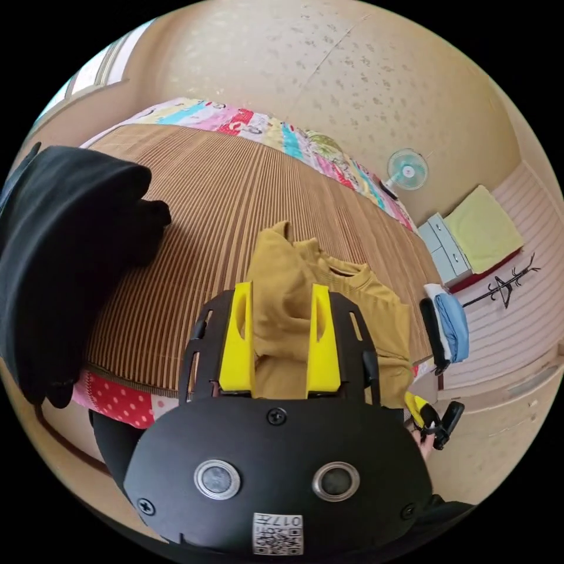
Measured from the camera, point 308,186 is 53.8 centimeters away.
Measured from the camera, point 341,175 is 81.4 centimeters away.
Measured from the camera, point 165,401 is 14.7 centimeters away.
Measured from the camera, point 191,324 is 20.3 centimeters away.
